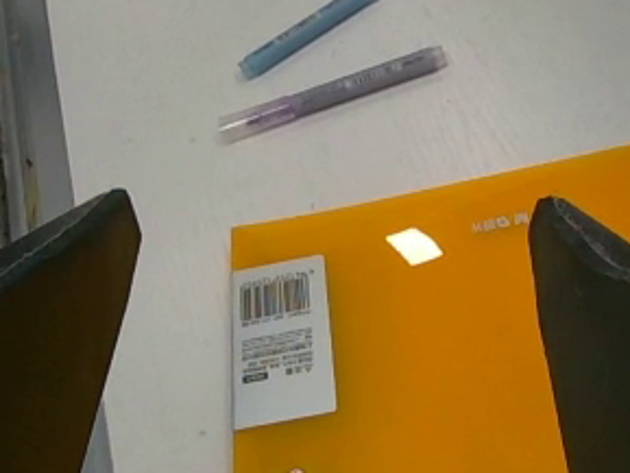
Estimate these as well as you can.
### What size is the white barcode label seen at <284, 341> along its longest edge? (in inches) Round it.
3

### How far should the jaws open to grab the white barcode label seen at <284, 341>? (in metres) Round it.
0.04

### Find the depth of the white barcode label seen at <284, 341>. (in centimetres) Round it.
35

